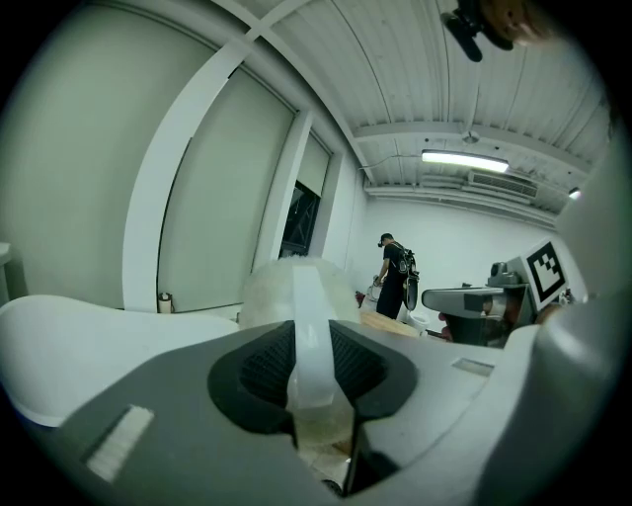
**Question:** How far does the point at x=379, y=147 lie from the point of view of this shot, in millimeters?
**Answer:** 2143 mm

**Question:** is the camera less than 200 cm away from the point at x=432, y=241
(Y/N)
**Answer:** N

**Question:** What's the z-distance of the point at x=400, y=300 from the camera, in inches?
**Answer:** 83.2 in

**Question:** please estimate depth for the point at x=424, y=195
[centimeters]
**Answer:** 239.3 cm

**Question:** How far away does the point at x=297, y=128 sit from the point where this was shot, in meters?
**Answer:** 1.344 m

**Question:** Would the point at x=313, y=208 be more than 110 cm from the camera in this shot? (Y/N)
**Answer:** Y

